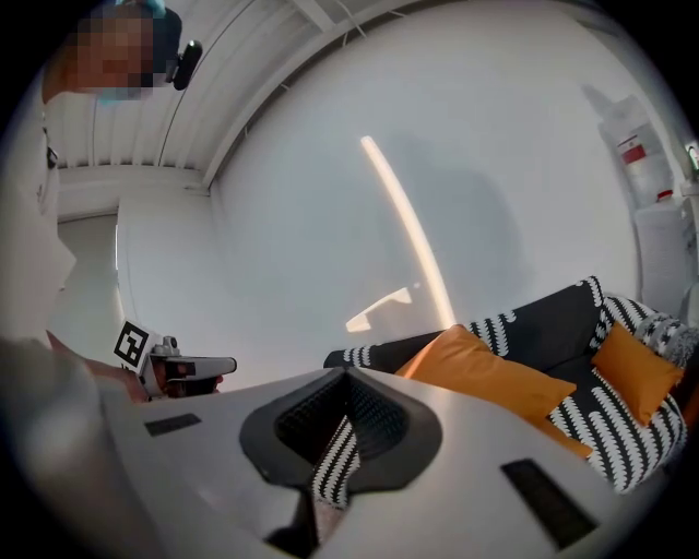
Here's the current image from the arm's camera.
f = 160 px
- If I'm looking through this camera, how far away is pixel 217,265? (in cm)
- 123.5 cm from the camera.
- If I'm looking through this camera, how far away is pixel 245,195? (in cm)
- 112.8 cm from the camera.
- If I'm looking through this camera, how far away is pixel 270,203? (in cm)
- 101.6 cm from the camera.
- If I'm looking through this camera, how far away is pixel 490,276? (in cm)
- 55.9 cm from the camera.
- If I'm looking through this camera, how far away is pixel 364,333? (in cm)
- 88.7 cm from the camera.
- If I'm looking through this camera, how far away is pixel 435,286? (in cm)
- 67.7 cm from the camera.
